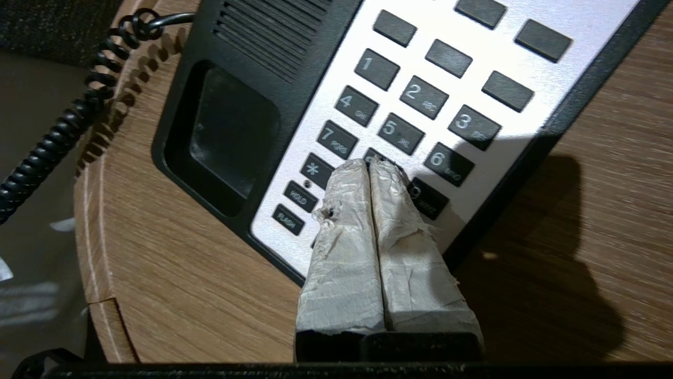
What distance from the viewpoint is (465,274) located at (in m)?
0.147

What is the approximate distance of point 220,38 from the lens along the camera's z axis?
144 mm

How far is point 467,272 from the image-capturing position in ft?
0.481

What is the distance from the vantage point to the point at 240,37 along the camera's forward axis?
14.0 centimetres

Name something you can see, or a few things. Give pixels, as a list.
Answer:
- keys (413, 95)

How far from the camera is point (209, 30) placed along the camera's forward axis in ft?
0.479
